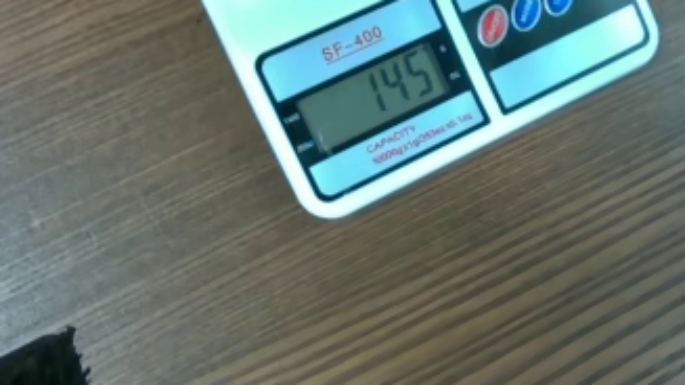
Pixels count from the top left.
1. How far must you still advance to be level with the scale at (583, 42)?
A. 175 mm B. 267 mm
A. 175 mm
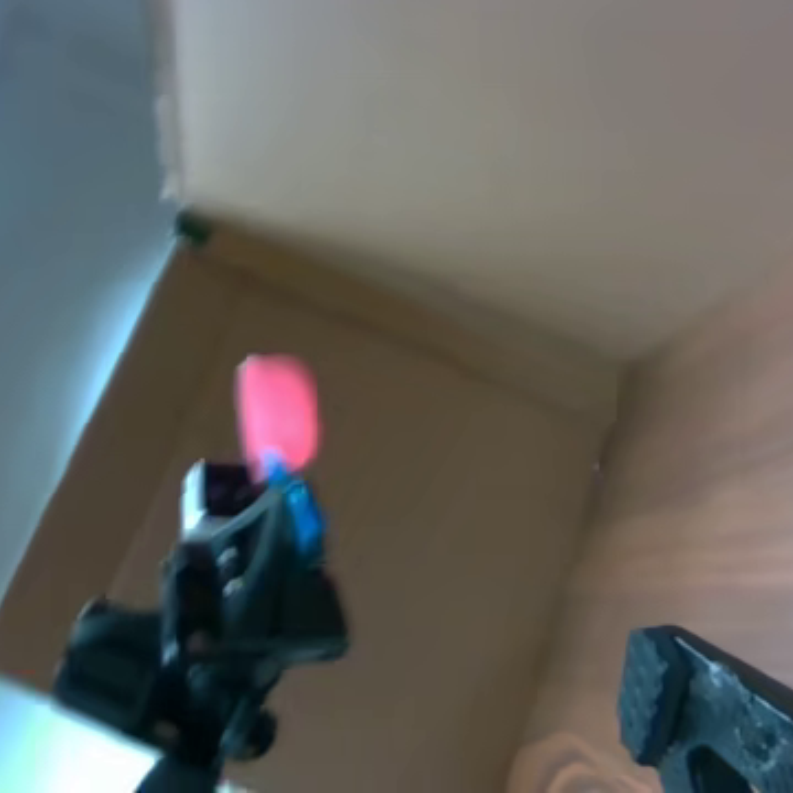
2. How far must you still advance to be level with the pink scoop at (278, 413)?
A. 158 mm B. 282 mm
B. 282 mm
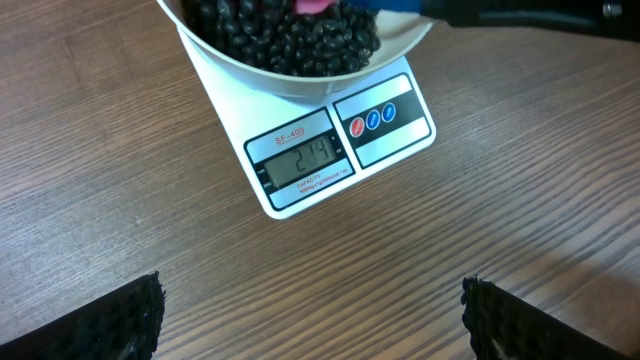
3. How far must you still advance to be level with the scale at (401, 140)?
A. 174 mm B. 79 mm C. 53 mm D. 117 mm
A. 174 mm
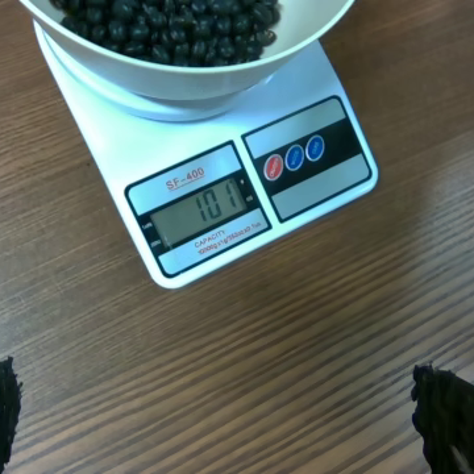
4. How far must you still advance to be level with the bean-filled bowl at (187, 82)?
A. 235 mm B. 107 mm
B. 107 mm
